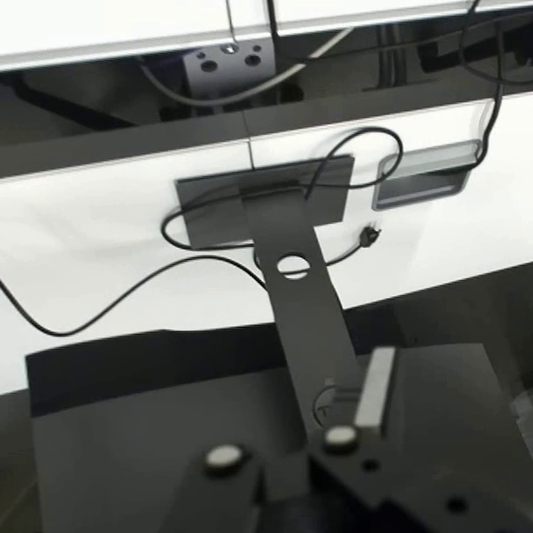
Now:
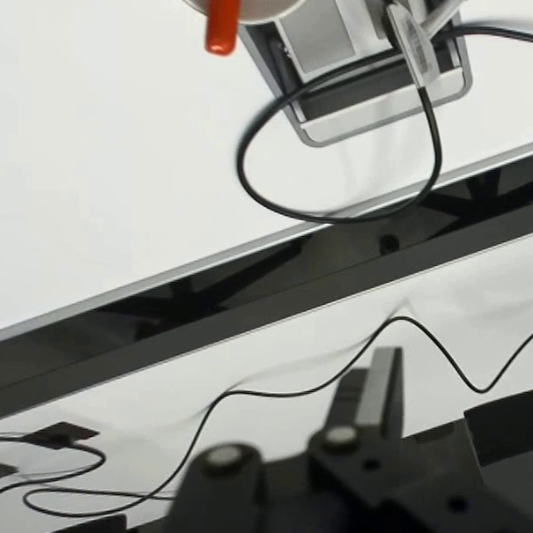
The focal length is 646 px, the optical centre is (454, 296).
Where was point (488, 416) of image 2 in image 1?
[51, 361]
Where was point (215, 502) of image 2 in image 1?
on the gripper
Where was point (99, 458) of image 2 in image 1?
out of view
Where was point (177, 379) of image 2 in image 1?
out of view
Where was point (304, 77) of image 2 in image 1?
out of view
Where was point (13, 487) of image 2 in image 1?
out of view
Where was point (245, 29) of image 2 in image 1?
out of view
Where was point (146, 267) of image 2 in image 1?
out of view
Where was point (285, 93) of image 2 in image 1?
out of view
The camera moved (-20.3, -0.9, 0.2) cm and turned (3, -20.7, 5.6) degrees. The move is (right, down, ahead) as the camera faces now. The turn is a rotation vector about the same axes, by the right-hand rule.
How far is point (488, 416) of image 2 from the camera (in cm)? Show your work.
In image 1: (51, 361)
Lens distortion: small
Without the rotation = (51, 361) rotated by (-3, 20.7, -5.6) degrees = (332, 408)
Parallax in x = 332 - 488 = -156 px
Pixels from centre = 332 - 454 = -122 px
Depth = (focal length * move right - pixels from centre * move ahead) / parallax = (646 * (-20.3) - (-122) * 0.2) / (-156) = (-13113.8 - (-24.4)) / (-156) = -13089.4 / (-156) = 83.9 cm
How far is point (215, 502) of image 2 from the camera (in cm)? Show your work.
In image 1: it moves with the camera, so can't triangulate
Depth: about 9.8 cm
